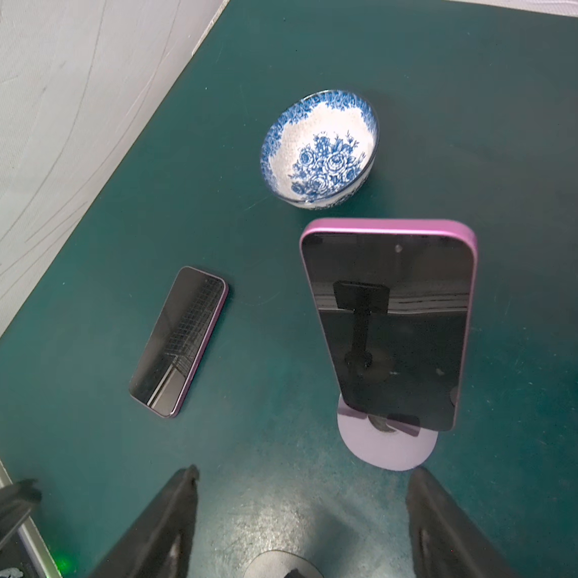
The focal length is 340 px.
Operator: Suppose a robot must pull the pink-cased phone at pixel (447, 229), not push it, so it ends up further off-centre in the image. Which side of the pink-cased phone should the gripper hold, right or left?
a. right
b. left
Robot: a. right
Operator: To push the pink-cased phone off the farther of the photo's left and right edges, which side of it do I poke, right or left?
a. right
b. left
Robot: a. right
